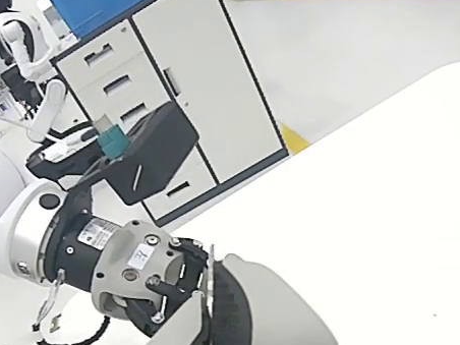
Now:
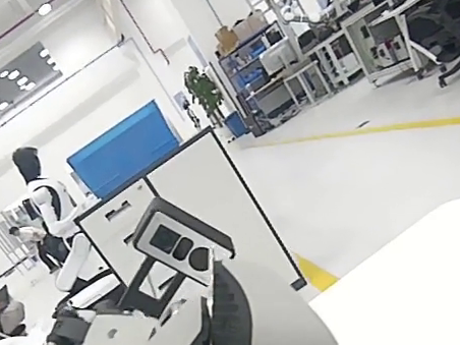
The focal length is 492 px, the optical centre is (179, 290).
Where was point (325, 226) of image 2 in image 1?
[314, 96]
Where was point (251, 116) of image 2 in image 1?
out of view
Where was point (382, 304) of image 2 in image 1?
[372, 160]
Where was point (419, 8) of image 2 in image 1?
out of view
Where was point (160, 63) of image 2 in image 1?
out of view
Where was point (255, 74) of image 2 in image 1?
out of view
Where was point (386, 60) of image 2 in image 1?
out of view
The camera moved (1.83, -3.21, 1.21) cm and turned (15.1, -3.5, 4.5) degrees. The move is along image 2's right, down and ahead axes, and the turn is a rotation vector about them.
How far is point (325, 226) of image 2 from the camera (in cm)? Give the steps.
Same point in image 1: (314, 96)
Lens distortion: small
Without the rotation = (314, 96) rotated by (-15.1, 3.5, -4.5) degrees = (327, 222)
Shift in y = 222 − 226 = -4 px, too small to triangulate
Depth ≈ 312.8 cm
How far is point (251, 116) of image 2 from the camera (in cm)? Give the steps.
Same point in image 1: out of view, so can't triangulate
Depth ≈ 642.5 cm
